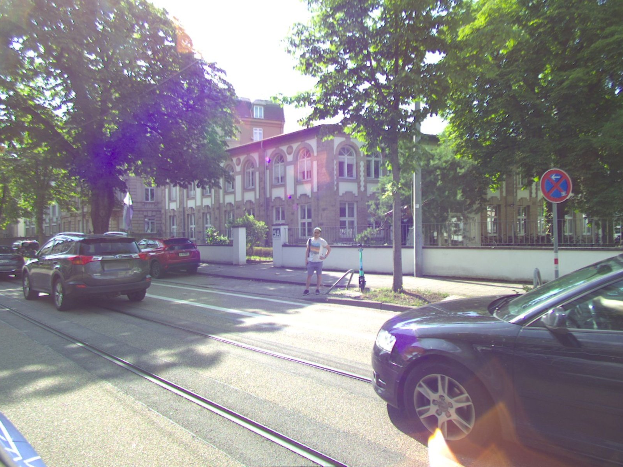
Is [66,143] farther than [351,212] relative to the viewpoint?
No

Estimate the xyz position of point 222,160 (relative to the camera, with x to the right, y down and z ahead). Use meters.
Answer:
(-4.37, -3.48, 18.95)

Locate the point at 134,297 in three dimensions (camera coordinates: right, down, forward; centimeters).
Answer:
(-427, 150, 931)

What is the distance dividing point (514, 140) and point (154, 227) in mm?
39085

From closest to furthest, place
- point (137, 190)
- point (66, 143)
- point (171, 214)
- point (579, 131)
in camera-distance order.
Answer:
point (579, 131) → point (66, 143) → point (171, 214) → point (137, 190)

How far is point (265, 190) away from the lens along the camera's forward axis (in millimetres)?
27241

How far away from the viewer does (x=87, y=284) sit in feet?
25.3

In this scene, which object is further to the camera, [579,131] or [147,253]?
[579,131]

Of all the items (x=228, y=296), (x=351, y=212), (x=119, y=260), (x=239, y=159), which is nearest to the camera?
(x=119, y=260)

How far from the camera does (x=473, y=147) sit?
1905cm

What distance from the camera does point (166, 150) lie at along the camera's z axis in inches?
867

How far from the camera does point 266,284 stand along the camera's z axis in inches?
530

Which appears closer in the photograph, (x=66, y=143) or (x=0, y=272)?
(x=0, y=272)

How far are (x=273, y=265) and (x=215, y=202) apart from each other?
1515 centimetres

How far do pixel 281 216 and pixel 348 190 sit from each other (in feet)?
17.0

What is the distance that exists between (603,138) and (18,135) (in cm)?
2727

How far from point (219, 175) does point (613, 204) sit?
1692 centimetres

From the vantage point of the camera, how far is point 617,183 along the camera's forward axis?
1593 centimetres

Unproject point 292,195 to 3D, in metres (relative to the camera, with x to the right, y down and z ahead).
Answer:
(-1.25, -2.42, 25.60)

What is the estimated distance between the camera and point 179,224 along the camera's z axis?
3490 centimetres

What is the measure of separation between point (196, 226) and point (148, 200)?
15.4m

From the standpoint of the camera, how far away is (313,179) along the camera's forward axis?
79.9 ft

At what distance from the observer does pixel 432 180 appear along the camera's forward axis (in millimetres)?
18639
